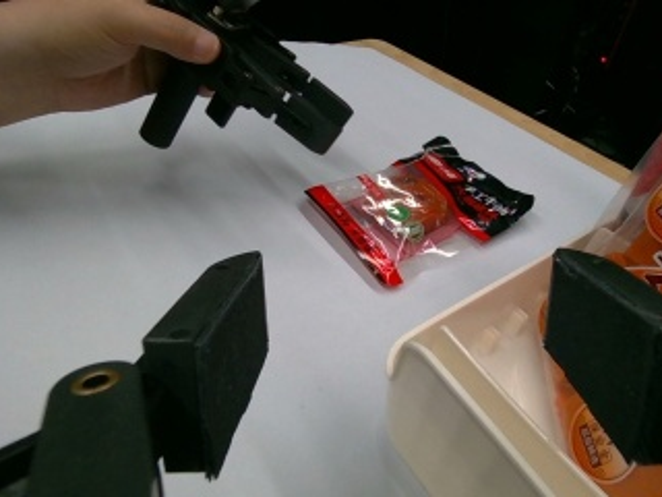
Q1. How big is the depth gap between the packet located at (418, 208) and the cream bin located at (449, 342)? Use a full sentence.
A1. The camera's distance to the packet located at (418, 208) is greater than its distance to the cream bin located at (449, 342) by 143 millimetres.

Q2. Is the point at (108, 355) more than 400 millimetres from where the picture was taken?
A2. no

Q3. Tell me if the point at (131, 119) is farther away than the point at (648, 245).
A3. yes

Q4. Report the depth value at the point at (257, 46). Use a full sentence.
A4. The point at (257, 46) appears at a camera distance of 323 millimetres.

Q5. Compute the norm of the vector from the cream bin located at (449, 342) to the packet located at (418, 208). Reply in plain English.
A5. Straight-line distance, the cream bin located at (449, 342) to the packet located at (418, 208): 160 millimetres.

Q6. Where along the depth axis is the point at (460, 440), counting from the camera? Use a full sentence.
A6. In camera coordinates, the point at (460, 440) has a depth of 147 millimetres.

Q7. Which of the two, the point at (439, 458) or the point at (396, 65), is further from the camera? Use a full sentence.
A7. Checking the point at (439, 458) against the point at (396, 65), the farther from the camera turns out to be the point at (396, 65).

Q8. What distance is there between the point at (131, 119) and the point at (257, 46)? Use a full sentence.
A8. The direct distance between the point at (131, 119) and the point at (257, 46) works out to 186 millimetres.

